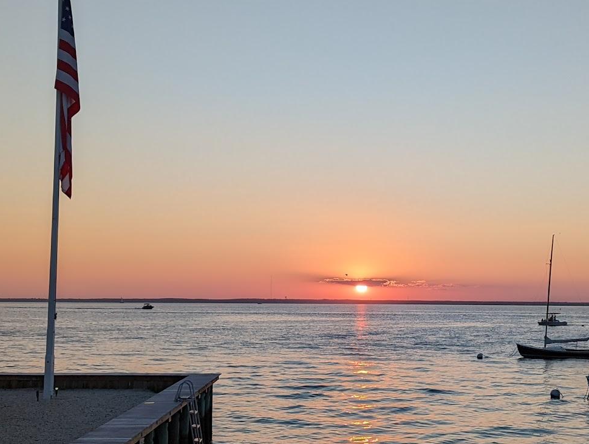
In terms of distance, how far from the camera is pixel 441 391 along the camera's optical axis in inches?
1928

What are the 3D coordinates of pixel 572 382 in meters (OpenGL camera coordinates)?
(22.73, -13.14, -56.98)

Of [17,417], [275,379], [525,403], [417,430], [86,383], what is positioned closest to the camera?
[17,417]

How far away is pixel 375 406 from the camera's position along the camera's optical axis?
41350 millimetres

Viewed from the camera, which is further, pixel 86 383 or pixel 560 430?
pixel 560 430

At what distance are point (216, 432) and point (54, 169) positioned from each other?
1517 centimetres

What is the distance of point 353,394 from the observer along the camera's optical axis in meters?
46.4

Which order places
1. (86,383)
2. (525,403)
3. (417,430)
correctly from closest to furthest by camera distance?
(86,383) < (417,430) < (525,403)

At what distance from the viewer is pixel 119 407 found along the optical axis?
22927 mm

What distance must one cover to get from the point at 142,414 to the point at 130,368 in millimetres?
42111

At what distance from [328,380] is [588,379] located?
19.6 m

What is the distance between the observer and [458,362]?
244 ft

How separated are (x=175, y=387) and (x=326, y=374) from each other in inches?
1410

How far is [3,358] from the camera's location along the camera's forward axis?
240 ft

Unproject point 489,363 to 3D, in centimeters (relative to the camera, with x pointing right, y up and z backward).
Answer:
(2060, -1495, -7452)

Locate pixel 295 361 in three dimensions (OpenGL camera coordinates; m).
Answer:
(0.11, -14.35, -73.91)

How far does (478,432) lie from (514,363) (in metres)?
44.9

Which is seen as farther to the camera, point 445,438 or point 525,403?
point 525,403

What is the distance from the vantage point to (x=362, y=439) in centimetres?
3048

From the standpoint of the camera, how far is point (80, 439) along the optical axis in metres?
16.6

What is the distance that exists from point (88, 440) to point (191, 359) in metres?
58.6

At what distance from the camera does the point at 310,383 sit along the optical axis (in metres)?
52.6
